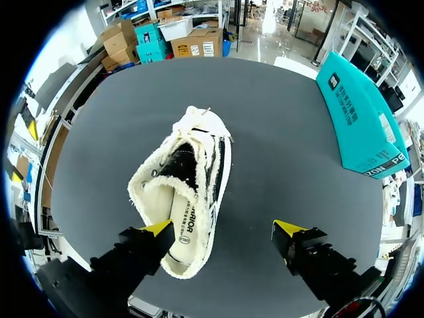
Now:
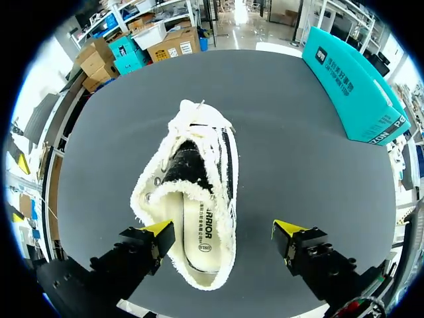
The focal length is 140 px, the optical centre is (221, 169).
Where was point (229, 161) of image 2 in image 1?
[220, 168]
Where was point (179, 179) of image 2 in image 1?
[172, 176]
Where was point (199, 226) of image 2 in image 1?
[183, 219]
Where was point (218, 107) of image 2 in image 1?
[222, 115]
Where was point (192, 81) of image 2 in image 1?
[205, 85]
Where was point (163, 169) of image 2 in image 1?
[161, 163]
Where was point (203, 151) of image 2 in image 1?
[197, 155]
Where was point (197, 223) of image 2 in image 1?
[181, 216]
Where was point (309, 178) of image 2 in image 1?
[294, 197]
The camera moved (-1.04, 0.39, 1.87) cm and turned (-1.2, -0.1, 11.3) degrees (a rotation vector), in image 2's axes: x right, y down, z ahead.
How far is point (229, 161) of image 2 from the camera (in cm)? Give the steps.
Match in image 1: (220, 168)
Lens distortion: small
Corrected for the turn = (220, 168) rotated by (1.2, 0.1, -11.3) degrees = (220, 165)
Disparity in x = 220 - 229 = -9 px, too small to triangulate
Depth by eye ≈ 17.3 cm
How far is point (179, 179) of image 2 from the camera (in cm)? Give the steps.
Match in image 1: (172, 176)
Lens distortion: small
Corrected for the turn = (172, 176) rotated by (1.2, 0.1, -11.3) degrees = (174, 182)
Disparity in x = 174 - 179 = -5 px, too small to triangulate
Depth by eye ≈ 9.3 cm
